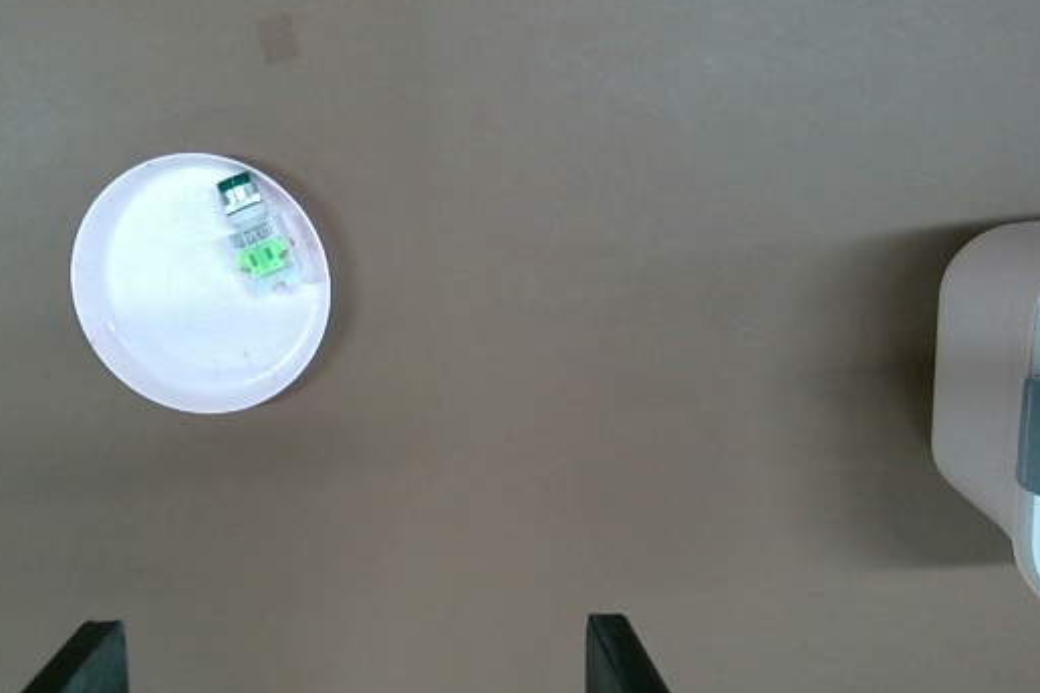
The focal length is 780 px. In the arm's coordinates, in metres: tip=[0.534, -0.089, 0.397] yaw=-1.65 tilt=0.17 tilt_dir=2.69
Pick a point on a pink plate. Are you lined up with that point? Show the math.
Pink plate: at (176, 341)
Where the gripper would land: (430, 289)
Gap right in the picture ≈ -0.188 m
Gap up in the picture ≈ -0.036 m
Picture right, in the arm's axes = (cos(yaw), sin(yaw)) = (cos(-1.65), sin(-1.65)) = (-0.079, -0.997)
Picture up, in the arm's axes = (-sin(yaw), cos(yaw)) = (0.997, -0.079)
Move = gap right × picture right + gap up × picture up = -0.188 × (-0.079, -0.997) + (-0.036) × (0.997, -0.079) = (-0.021, 0.190) m
Goal = tip + move = (0.534, -0.089) + (-0.021, 0.190) = (0.513, 0.101) m
Length of the move = √((-0.021)² + 0.190²) = 0.191 m
Lined up (within 0.02 m)? 0.191 ≥ 0.02, so no
